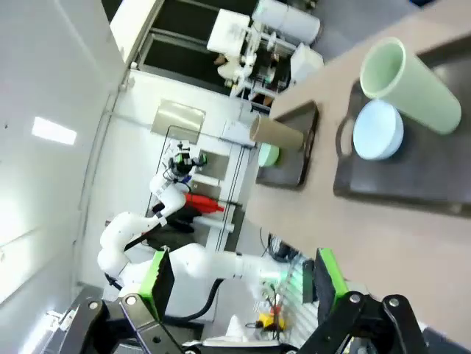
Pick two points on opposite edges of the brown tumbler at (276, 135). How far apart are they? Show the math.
Actual size ≈ 7.0 cm
Edge pixels: (274, 144), (280, 122)
Size in the image = √((280 − 274)² + (144 − 122)²) = 23 px
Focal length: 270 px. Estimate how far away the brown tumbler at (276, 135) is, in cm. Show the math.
Depth = focal length × actual size / size in the image = 270 × 7.0 / 23 = 82.2 cm
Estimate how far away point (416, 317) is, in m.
0.29
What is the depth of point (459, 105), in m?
0.28
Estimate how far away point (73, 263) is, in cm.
383.4
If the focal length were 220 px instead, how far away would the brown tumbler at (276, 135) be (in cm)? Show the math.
Depth = focal length × actual size / size in the image = 220 × 7.0 / 23 = 67.0 cm
